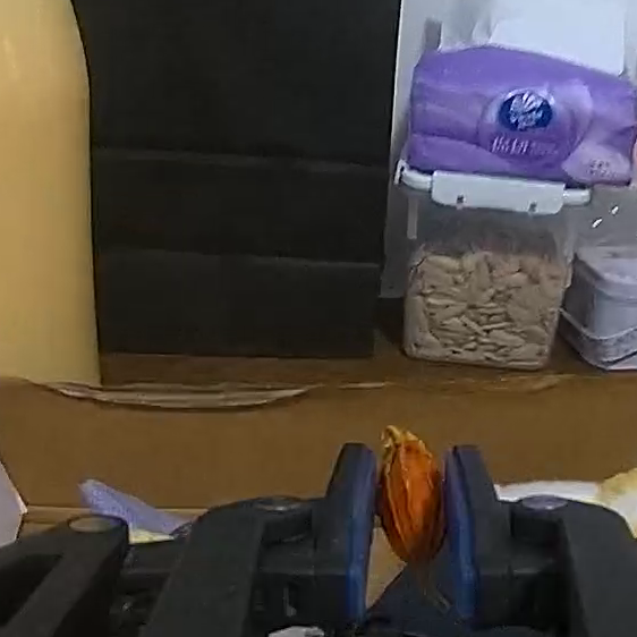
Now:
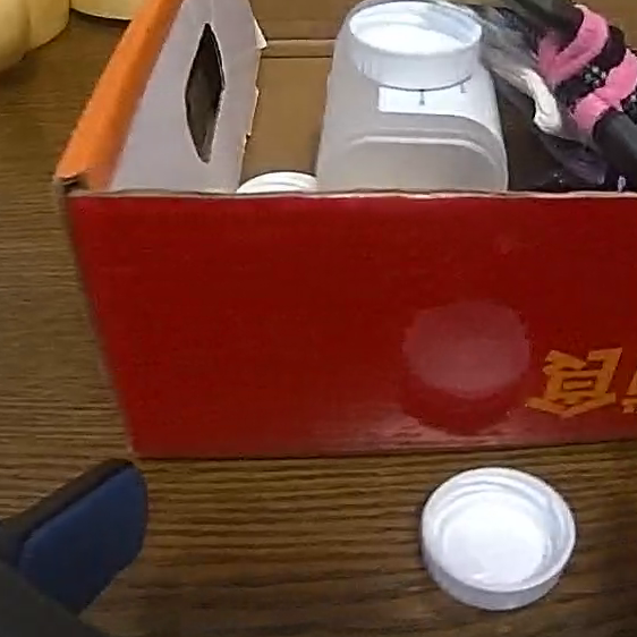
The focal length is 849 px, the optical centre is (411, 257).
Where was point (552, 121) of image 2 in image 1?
out of view
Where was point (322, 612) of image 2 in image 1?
out of view
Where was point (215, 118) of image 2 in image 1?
out of view
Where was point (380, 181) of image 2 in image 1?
out of view
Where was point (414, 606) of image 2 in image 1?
out of view
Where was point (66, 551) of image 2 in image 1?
on the gripper
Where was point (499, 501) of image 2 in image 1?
out of view
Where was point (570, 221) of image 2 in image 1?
out of view
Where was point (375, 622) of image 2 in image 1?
out of view
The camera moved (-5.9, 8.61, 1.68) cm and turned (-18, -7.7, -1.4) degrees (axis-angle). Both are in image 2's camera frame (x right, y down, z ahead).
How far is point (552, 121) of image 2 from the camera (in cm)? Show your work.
Same point in image 1: out of view, so can't triangulate
Estimated depth ≈ 19.8 cm
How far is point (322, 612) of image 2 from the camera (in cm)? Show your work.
Same point in image 1: out of view, so can't triangulate
Estimated depth ≈ 15.1 cm
